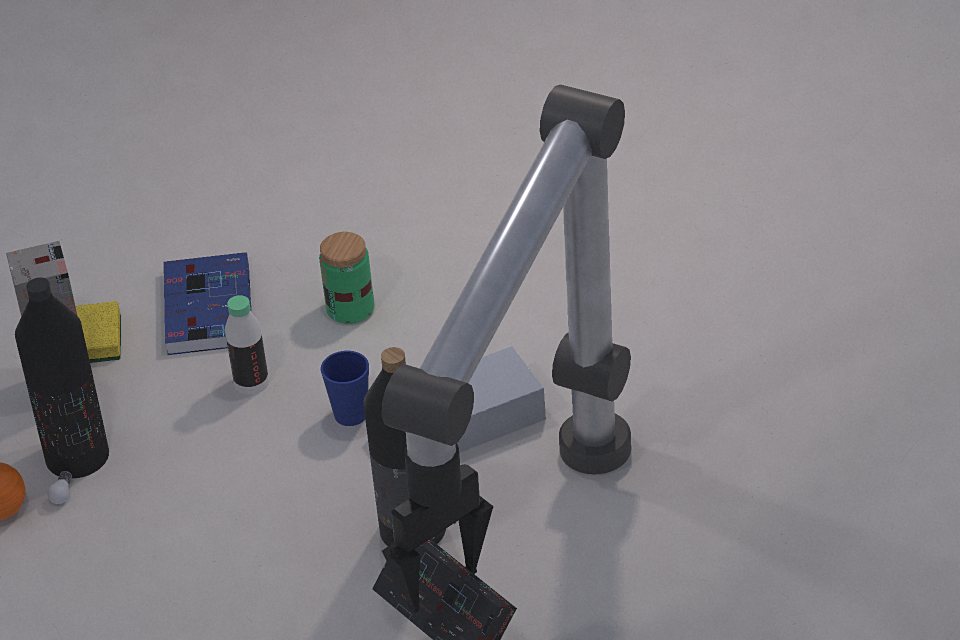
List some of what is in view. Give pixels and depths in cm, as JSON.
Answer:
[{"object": "book", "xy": [202, 300], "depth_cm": 382.1}, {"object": "box", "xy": [449, 599], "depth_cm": 318.0}]

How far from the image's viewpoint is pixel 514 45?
4.276 metres

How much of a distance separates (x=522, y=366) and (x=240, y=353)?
38.9 centimetres

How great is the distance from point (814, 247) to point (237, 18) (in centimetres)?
110.2

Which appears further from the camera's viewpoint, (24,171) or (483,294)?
(24,171)

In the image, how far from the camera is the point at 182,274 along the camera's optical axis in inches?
152.22

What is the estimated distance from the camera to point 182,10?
4408 millimetres

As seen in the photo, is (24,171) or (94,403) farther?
(24,171)

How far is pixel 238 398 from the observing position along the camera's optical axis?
3697mm

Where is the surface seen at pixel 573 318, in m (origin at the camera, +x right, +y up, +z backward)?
(0.120, 0.002, -3.392)

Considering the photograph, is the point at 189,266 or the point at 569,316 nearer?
the point at 569,316

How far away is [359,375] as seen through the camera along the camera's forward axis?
3637 mm

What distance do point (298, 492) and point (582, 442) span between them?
15.22 inches

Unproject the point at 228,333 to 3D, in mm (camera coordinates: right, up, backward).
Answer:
(-345, -19, -3637)

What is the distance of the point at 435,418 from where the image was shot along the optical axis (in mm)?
2957

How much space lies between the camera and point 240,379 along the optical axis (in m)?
3.685

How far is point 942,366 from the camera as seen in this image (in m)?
3.656

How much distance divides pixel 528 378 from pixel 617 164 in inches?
21.72
